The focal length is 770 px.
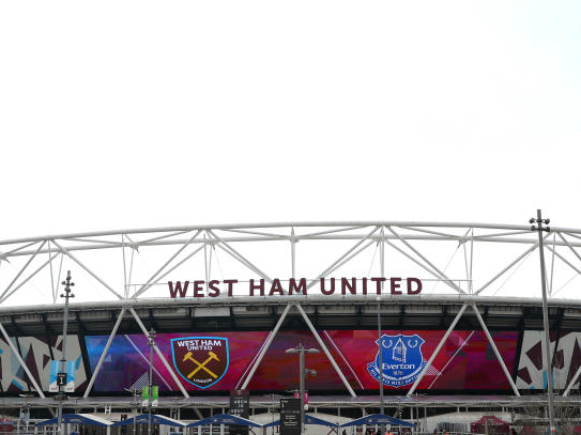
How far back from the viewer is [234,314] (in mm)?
70162

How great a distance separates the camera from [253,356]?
232 ft

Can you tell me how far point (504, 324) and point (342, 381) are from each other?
51.1 feet

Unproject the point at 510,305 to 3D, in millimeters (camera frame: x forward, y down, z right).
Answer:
(68472, 7842, 19603)

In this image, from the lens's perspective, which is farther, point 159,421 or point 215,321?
point 215,321

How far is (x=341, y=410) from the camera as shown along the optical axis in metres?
72.7

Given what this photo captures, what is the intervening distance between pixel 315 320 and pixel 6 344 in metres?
30.9

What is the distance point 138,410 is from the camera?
2890 inches

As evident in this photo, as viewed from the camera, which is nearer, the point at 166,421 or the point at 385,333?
the point at 166,421

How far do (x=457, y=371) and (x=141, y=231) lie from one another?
105ft

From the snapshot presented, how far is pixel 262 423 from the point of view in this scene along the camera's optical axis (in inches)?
2287

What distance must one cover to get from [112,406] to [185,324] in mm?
11635

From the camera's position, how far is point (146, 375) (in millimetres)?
72203

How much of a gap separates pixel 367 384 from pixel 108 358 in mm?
24608

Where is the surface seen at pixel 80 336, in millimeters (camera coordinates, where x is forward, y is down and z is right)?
(73453, 11380, -20018)

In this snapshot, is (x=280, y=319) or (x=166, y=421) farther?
(x=280, y=319)

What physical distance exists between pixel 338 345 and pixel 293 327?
14.5 ft

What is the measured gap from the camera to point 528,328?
7042cm

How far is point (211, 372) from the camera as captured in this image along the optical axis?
71275 millimetres

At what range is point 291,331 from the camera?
70.4 m

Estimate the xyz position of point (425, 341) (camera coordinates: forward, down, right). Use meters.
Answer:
(70.01, 11.35, 12.28)
